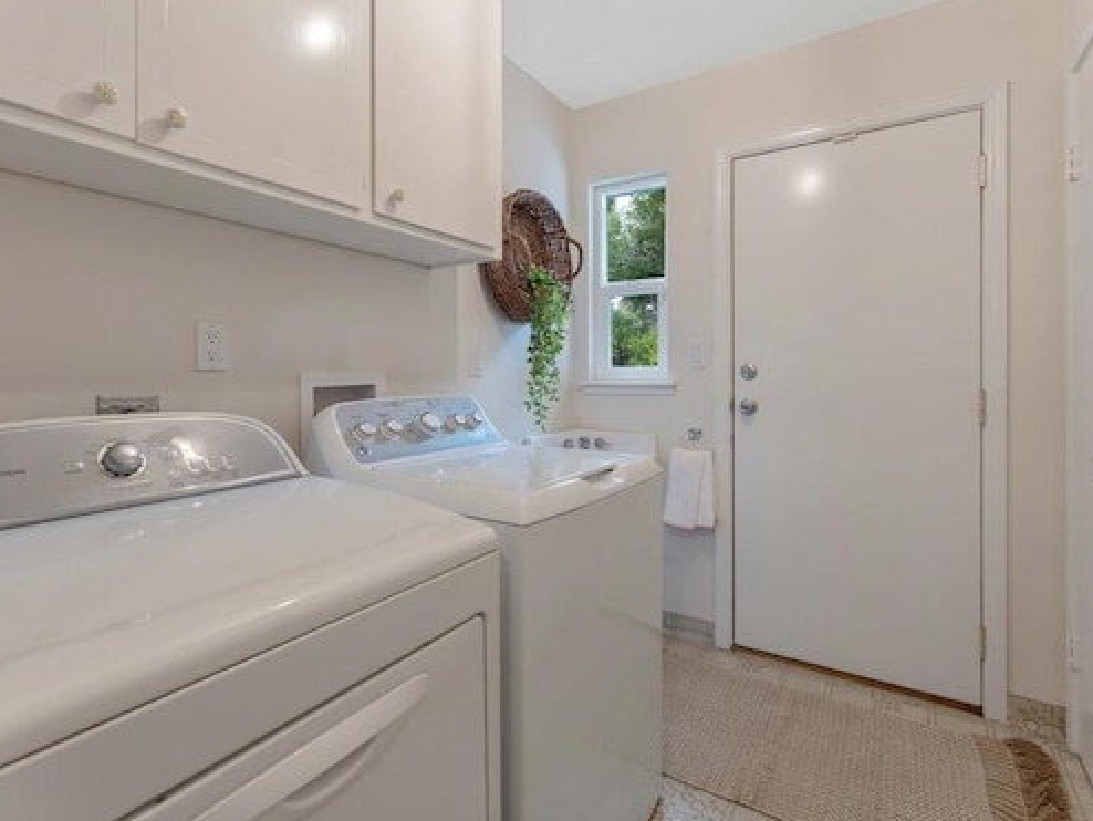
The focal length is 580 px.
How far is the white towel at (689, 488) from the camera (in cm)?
239.1
